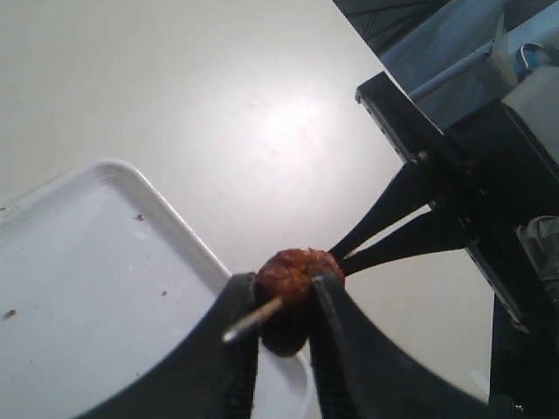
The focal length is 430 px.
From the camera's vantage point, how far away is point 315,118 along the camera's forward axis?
557 millimetres

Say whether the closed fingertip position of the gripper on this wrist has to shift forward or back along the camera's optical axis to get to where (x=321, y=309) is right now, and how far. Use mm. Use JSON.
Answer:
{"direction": "back", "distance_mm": 20}

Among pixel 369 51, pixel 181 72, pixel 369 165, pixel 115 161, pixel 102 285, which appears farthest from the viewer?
pixel 369 51

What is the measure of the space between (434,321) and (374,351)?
1.692 feet

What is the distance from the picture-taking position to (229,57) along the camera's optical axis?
49.3 centimetres

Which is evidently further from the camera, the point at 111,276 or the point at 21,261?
the point at 111,276

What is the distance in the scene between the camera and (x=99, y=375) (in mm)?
274

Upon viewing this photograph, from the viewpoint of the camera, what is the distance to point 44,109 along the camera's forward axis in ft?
1.07

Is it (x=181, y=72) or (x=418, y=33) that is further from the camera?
(x=418, y=33)

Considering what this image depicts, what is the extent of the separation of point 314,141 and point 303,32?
0.629ft

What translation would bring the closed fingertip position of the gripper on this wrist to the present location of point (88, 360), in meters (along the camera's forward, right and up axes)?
(0.154, -0.121, -0.075)

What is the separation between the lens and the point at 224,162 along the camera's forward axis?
0.42m

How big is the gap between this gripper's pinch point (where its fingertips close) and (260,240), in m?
0.29

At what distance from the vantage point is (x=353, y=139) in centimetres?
59.4

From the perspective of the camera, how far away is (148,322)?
307mm

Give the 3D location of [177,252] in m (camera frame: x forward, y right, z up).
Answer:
(0.344, -0.080, -0.050)

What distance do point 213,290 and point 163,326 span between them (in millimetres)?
52

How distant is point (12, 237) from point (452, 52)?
1.93m

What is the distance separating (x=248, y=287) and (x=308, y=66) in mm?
528

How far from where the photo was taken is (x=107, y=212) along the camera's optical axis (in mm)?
322

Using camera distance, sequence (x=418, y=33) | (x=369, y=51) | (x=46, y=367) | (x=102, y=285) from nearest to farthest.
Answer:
(x=46, y=367) < (x=102, y=285) < (x=369, y=51) < (x=418, y=33)

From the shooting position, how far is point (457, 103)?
6.278ft

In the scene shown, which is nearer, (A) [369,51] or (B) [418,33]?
(A) [369,51]

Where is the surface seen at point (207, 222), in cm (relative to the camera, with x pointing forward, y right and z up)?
(37.9, -6.2, -2.8)

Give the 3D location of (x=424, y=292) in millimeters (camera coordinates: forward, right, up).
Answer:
(554, 188, -132)

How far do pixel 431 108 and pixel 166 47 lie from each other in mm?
1755

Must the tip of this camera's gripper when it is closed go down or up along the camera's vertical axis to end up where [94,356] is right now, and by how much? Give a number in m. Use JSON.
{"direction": "down", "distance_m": 0.074}
